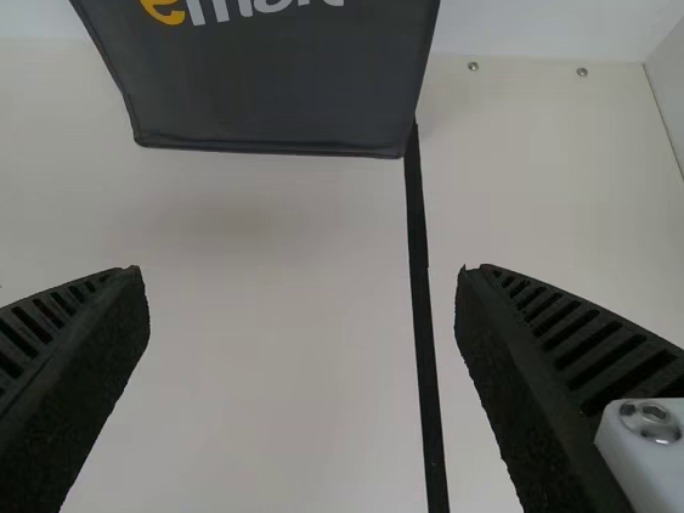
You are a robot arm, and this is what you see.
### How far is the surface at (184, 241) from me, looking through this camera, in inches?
It's 18.4 in away.

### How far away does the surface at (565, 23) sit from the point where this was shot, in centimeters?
It's roughly 56.2 cm from the lens.

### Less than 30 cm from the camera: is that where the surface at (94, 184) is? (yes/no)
no

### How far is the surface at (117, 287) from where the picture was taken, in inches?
Around 5.6 in.

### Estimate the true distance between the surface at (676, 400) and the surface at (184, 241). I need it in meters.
Around 0.438 m, point to point.

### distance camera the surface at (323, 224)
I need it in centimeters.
Maybe 48.7 cm.

